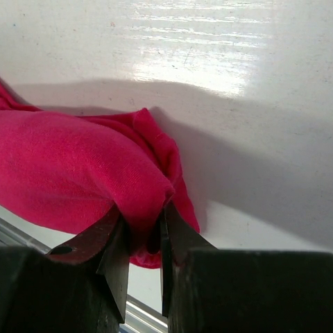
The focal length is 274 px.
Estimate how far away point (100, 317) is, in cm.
6.9
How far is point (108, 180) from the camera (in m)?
0.121
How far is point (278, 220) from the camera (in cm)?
14.0
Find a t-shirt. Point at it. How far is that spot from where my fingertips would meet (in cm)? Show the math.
Where the fingertips would meet: at (146, 199), depth: about 14.9 cm
T-shirt: at (46, 170), depth: about 14.4 cm
Forward = object depth - fingertip depth = 14.4 - 14.9 = -0.5 cm
Right of the fingertips: about -5.3 cm
Down from the fingertips: about -1.6 cm
Straight-line distance = sqrt(forward^2 + right^2 + down^2) = sqrt((-0.5)^2 + (-5.3)^2 + (-1.6)^2) = 5.6 cm
